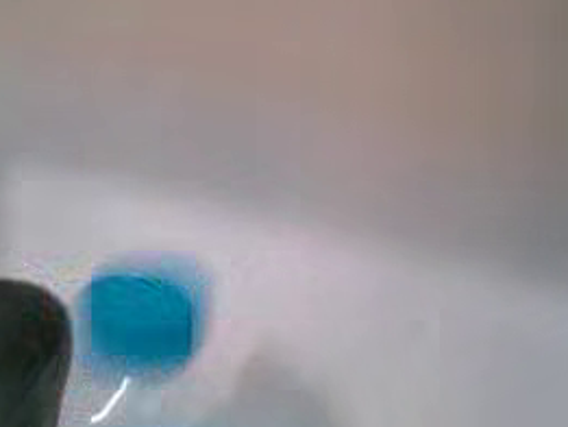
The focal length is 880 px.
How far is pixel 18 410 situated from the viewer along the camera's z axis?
0.076m

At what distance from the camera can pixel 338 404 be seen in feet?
0.784

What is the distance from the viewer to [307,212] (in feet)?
0.753

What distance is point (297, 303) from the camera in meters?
0.237

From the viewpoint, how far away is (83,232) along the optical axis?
24.7 centimetres
